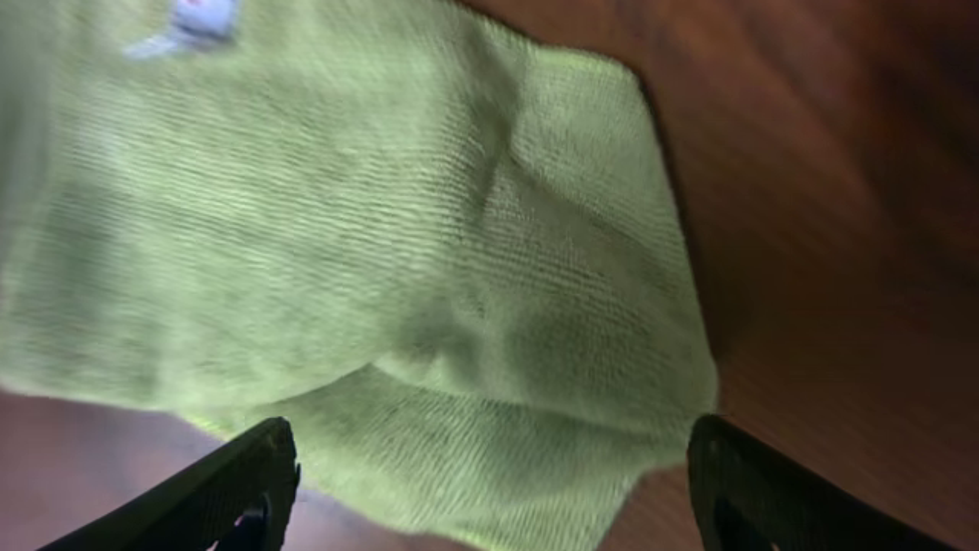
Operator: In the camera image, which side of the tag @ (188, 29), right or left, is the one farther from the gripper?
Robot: Left.
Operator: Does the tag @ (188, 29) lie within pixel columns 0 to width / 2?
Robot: Yes.
